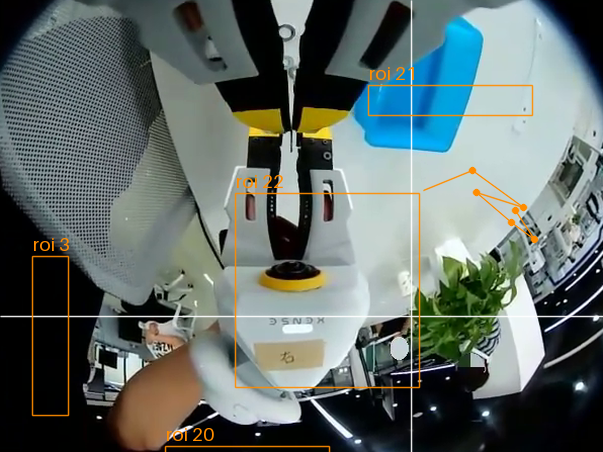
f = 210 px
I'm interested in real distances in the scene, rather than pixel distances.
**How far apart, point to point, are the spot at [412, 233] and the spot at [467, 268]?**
around 187 mm

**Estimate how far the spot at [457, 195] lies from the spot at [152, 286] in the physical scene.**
around 563 mm

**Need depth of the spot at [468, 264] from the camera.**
around 413 mm

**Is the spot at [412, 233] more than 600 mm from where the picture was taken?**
no

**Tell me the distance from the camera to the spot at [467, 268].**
around 416 mm

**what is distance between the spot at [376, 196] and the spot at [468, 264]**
around 338 mm

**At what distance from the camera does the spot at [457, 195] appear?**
around 368 mm

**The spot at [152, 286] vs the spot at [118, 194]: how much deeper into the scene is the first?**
around 46 mm

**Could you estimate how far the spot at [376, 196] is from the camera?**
around 336 mm

